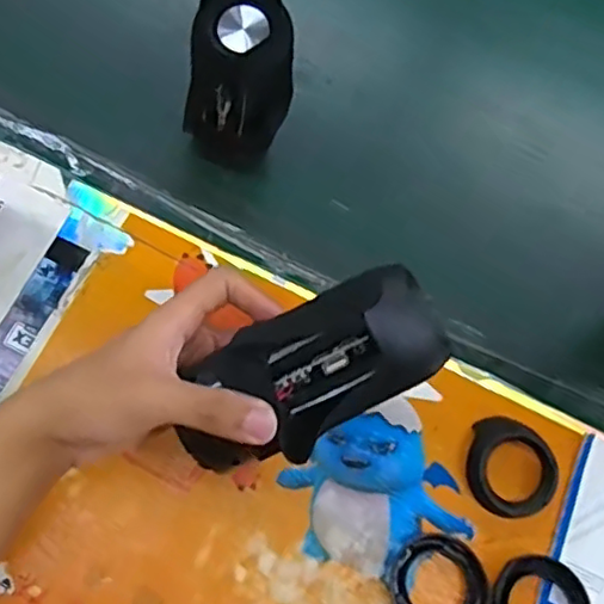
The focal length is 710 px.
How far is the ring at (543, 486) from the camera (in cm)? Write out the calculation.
Edges: (511, 418), (511, 519)
Real size ≈ 6.8 cm
Size in the image = 519 − 418 = 101 px
Distance = focal length × real size ÷ size in the image = 710 × 6.8 ÷ 101 = 47.8 cm
